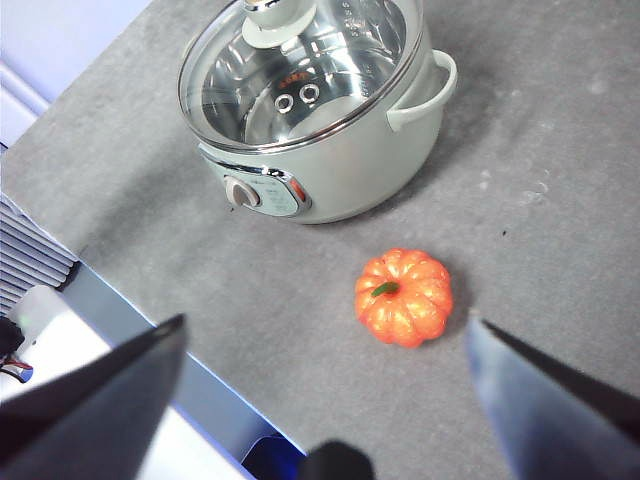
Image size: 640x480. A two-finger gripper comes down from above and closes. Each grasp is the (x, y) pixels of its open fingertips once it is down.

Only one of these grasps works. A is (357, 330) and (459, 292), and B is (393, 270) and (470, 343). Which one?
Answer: A

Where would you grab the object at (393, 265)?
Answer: [[352, 310], [458, 294]]

